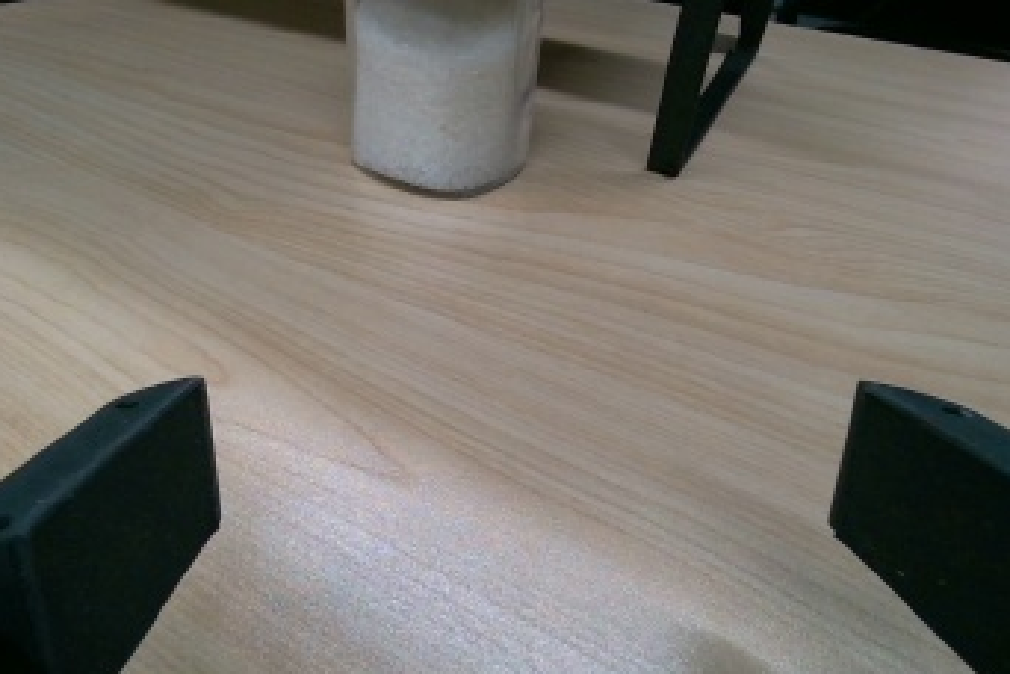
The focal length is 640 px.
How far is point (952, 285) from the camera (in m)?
0.28
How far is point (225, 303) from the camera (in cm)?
23.9
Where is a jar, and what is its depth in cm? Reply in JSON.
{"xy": [447, 48], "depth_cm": 26.2}
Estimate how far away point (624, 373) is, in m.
0.22
